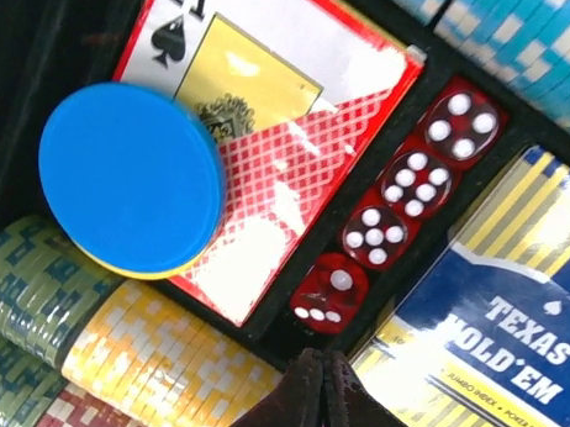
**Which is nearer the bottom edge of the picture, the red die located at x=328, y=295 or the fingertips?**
The fingertips.

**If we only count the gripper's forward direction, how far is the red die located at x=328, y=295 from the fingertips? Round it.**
2 centimeters.

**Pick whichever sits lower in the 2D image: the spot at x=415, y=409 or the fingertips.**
The spot at x=415, y=409.

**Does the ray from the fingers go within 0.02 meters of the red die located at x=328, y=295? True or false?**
True.

